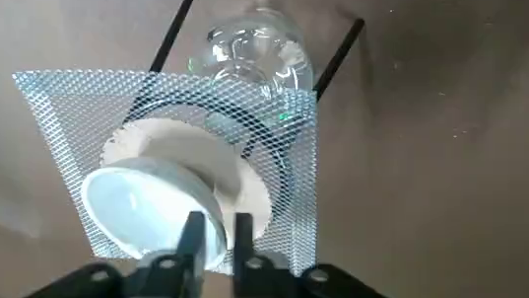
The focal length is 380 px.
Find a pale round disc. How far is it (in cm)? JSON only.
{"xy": [166, 139], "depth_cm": 16.1}
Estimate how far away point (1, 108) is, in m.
0.392
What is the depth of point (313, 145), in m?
0.147
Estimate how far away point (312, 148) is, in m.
0.148
